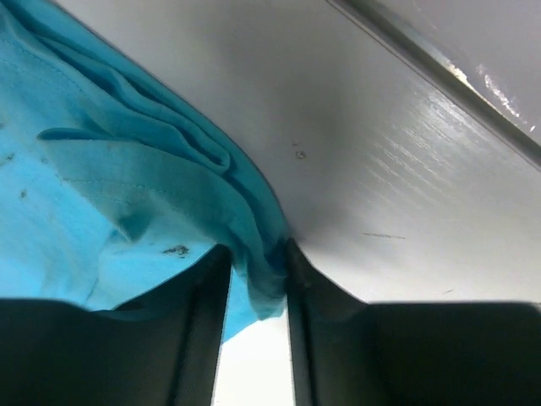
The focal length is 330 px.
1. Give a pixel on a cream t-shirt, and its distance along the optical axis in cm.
The camera can't see the cream t-shirt from here.
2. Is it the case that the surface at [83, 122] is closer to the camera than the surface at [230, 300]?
yes
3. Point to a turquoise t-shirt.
[128, 194]
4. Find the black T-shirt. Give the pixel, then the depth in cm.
The camera can't see the black T-shirt from here.
